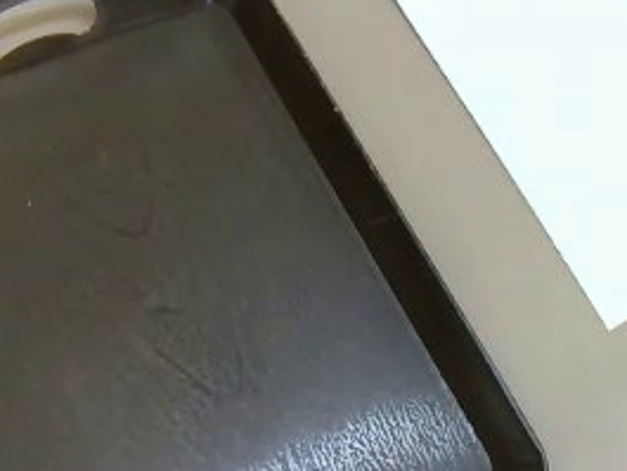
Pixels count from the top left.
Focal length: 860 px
Calculate the distance from the spot at pixel (415, 429) to the sheet near (595, 117).
Options: 8.8 cm | 5.1 cm | 15.2 cm | 26.2 cm
=> 26.2 cm
Estimate depth: the sheet near (595, 117).
Options: 56.9 cm | 80.4 cm | 40.3 cm
=> 56.9 cm
How far from the empty tray near (119, 313) is the spot at pixel (10, 446)?
Options: 9.2 cm | 19.3 cm | 40.3 cm
=> 9.2 cm
Please tell me the depth of the empty tray near (119, 313) as seen from the camera.
Options: 45.2 cm | 67.6 cm
=> 45.2 cm
what is the distance from camera to the spot at pixel (240, 57) minus the distance to the spot at pixel (415, 429)
Options: 71.5 cm | 33.9 cm | 16.1 cm | 7.6 cm
=> 7.6 cm
Is the spot at pixel (453, 214) at less than 120 cm from the camera?
Options: No | Yes
=> Yes
Not the pixel distance, the real one: how far is the spot at pixel (117, 86) from the spot at pixel (240, 57)?
Options: 3.4 cm | 5.2 cm | 7.9 cm
=> 7.9 cm
Please estimate how far the spot at pixel (453, 214) lies from the spot at pixel (48, 67).
Options: 26.5 cm | 12.8 cm
=> 26.5 cm
